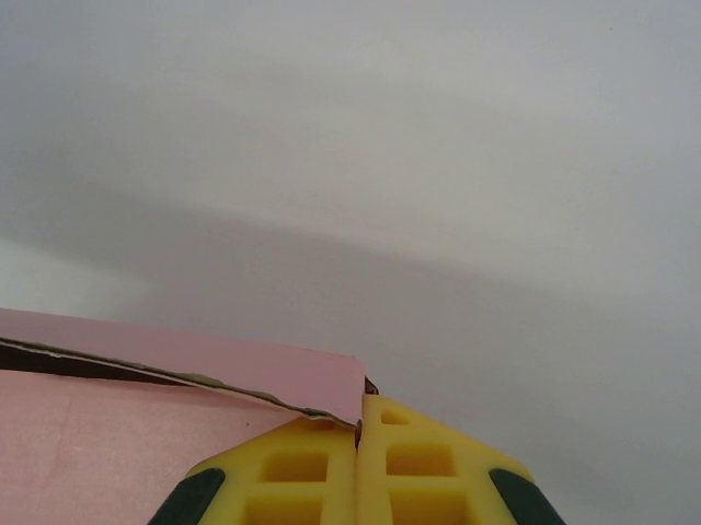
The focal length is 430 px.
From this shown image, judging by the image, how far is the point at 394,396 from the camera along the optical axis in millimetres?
204

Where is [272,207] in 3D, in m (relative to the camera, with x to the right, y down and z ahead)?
(-0.046, -0.031, 0.243)

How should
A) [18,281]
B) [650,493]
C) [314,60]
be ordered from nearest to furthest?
[650,493] < [18,281] < [314,60]

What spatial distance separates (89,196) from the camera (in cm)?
24.8

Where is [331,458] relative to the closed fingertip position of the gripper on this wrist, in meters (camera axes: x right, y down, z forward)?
(-0.004, -0.004, -0.025)

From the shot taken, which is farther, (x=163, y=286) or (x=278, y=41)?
(x=278, y=41)

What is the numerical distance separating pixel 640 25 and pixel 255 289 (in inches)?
12.24

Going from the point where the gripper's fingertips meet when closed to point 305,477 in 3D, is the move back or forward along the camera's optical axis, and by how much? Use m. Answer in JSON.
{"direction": "back", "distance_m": 0.020}

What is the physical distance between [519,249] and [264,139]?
0.532 feet

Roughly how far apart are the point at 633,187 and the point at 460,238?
0.107m

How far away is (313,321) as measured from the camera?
0.716ft

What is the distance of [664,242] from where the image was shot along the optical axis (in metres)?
0.231

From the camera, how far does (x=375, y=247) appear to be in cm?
23.3

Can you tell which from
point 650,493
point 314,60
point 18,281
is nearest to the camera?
point 650,493

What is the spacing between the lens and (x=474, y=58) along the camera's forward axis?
28.2cm

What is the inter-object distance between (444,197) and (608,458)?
0.151m

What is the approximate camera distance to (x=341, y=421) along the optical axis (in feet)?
0.257

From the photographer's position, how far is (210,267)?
0.230m

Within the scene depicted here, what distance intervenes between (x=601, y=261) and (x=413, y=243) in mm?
101

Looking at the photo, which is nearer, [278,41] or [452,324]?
[452,324]

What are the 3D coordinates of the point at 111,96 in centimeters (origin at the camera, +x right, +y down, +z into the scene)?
(-15.8, -10.8, 27.6)

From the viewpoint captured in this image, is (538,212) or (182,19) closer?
(538,212)

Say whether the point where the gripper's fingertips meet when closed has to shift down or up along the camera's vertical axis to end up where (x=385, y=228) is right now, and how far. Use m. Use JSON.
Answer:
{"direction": "up", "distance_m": 0.054}

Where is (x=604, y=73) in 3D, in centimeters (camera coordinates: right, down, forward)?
(16.3, -12.2, 27.5)

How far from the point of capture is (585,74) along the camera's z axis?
0.275 m

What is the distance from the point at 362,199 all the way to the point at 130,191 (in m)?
0.135

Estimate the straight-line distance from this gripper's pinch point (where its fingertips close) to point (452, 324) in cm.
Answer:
13.2
